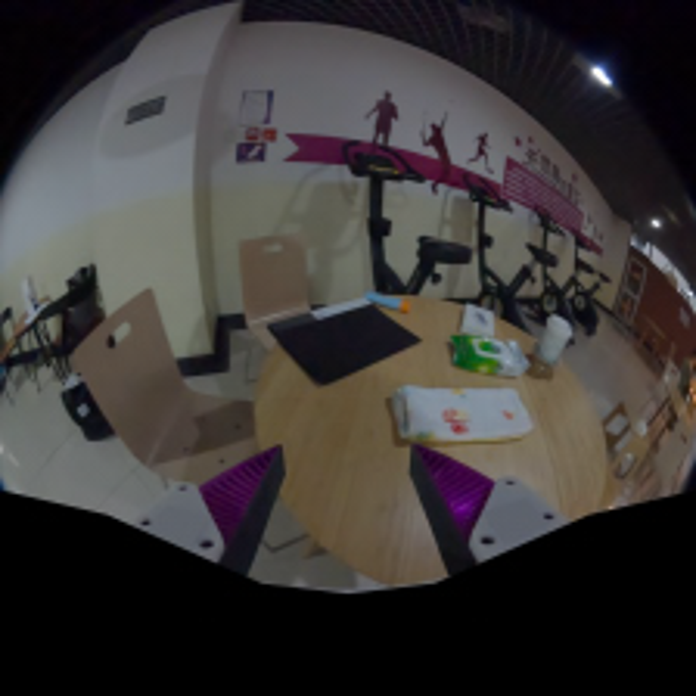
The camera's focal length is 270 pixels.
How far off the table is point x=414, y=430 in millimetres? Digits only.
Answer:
29
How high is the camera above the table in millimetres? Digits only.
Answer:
371
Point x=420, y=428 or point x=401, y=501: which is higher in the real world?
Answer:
point x=420, y=428
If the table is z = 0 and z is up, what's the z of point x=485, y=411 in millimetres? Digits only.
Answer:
18
